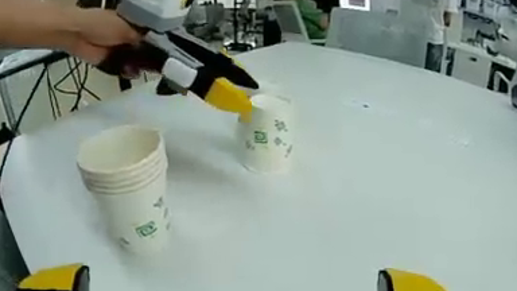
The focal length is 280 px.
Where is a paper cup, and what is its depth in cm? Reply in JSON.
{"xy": [264, 138], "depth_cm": 33.4}
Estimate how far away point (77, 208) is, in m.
0.293
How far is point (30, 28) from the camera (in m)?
0.240
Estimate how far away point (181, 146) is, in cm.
41.8
